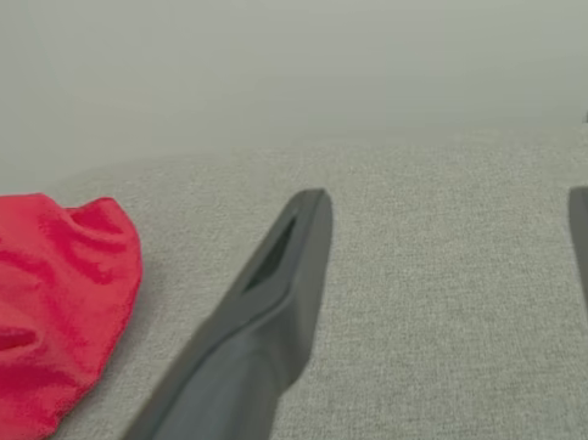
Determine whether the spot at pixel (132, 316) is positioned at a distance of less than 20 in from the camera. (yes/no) Yes.
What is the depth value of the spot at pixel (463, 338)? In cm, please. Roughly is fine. About 27 cm.
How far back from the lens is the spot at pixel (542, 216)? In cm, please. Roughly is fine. About 33 cm.
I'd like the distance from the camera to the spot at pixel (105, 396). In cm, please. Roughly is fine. About 30 cm.
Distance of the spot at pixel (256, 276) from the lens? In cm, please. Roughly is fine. About 9 cm.
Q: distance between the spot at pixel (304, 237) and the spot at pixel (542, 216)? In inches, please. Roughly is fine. About 11 in.
